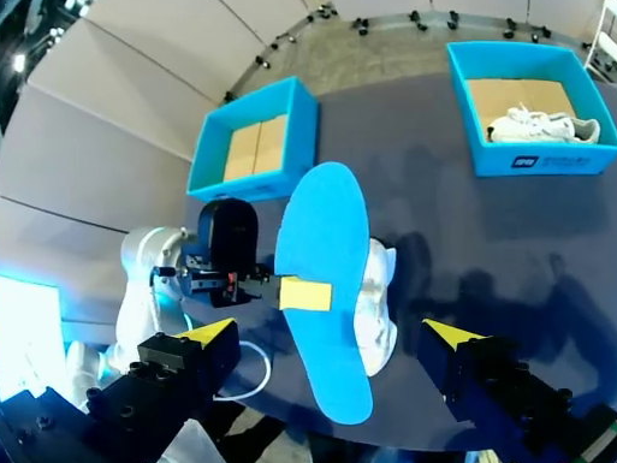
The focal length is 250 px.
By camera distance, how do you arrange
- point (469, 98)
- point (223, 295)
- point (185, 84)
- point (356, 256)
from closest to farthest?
point (356, 256), point (223, 295), point (469, 98), point (185, 84)

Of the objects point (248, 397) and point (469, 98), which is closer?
point (469, 98)

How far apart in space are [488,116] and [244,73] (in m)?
2.498

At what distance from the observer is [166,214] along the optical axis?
1.794m

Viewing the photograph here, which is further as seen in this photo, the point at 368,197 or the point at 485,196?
the point at 368,197

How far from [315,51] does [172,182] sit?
1685mm

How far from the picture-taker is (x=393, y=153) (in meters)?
0.568

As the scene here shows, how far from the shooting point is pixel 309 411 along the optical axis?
54.0 centimetres

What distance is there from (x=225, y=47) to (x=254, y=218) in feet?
8.146

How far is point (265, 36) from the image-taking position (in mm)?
2024

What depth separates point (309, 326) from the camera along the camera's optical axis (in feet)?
0.685

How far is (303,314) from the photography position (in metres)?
0.210

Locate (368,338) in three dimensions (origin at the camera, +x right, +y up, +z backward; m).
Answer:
(0.108, -0.197, -0.428)

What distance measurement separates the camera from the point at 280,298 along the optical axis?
197 millimetres

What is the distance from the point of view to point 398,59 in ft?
4.818

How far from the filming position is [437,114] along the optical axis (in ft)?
1.731

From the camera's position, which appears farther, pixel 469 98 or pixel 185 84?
pixel 185 84

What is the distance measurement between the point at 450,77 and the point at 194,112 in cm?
211.7

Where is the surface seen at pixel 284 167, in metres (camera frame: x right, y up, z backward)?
(-0.054, 0.140, -0.548)

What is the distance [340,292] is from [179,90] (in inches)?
92.98

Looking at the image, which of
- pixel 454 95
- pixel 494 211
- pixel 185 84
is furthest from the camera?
pixel 185 84

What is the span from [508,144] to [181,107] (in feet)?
7.452

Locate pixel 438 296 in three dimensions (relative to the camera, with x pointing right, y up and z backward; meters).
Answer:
(0.265, -0.135, -0.461)
